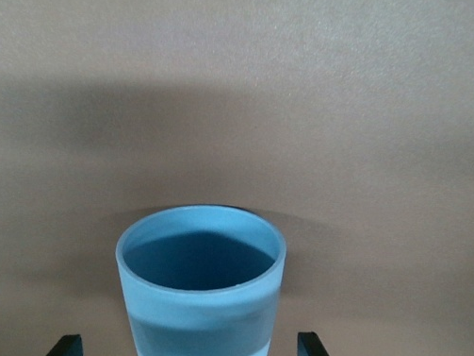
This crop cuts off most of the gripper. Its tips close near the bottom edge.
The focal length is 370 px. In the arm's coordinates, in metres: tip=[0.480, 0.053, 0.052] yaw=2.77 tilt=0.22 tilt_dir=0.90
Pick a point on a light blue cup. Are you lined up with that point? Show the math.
Light blue cup: pixel (201, 267)
Where the gripper would land: (192, 336)
Error right in the image ≈ -0.001 m
Error up in the image ≈ 0.005 m
Image right, in the arm's axes = (cos(yaw), sin(yaw)) = (cos(2.77), sin(2.77)) = (-0.932, 0.363)
Image up, in the arm's axes = (-sin(yaw), cos(yaw)) = (-0.363, -0.932)
Move = error right × image right + error up × image up = -0.001 × (-0.932, 0.363) + 0.005 × (-0.363, -0.932) = (-0.001, -0.005) m
New position = tip + move = (0.480, 0.053) + (-0.001, -0.005) = (0.479, 0.048) m
Length of the move = √((-0.001)² + (-0.005)²) = 0.005 m
Lined up (within 0.02 m)? 0.005 < 0.02, so yes
